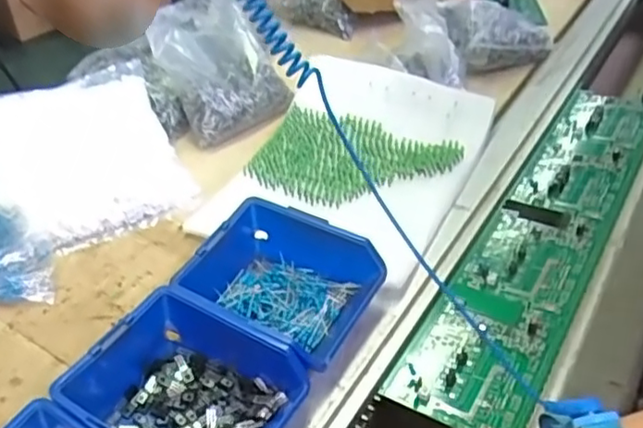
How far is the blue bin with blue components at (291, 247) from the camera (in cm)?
49.7
